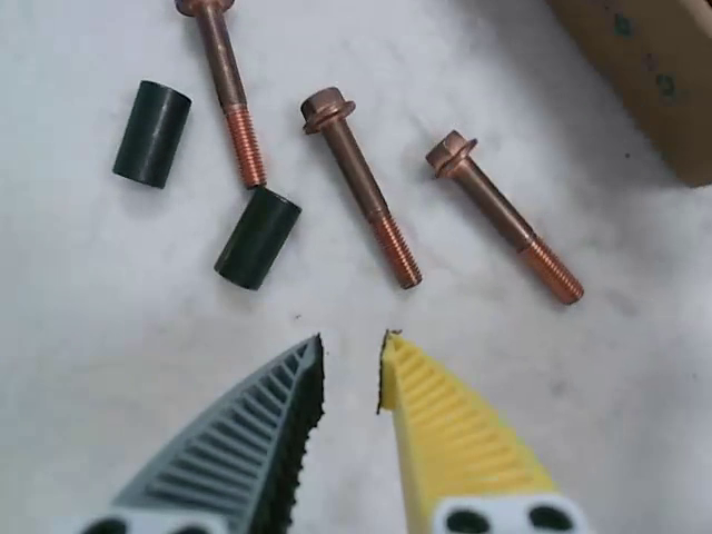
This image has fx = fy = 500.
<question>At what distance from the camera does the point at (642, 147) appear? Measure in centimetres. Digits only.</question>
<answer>18.4</answer>
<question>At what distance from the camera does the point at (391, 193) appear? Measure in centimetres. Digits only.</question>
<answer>18.6</answer>
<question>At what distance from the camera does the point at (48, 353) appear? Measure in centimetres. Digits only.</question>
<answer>18.9</answer>
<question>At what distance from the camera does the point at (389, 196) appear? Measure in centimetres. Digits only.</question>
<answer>18.6</answer>
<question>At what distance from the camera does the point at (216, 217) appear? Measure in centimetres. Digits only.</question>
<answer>18.8</answer>
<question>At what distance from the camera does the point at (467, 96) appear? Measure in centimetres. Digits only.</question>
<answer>18.6</answer>
